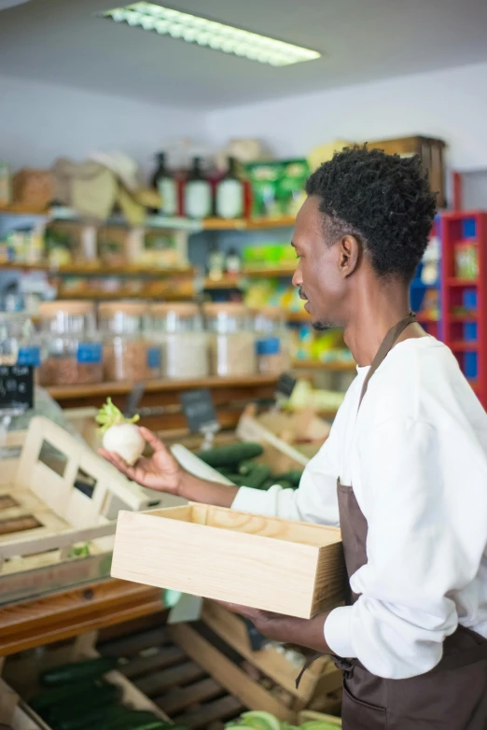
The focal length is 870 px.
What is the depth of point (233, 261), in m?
8.125
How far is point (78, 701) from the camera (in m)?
2.547
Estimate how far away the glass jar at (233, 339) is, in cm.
374.4
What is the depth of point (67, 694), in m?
2.566
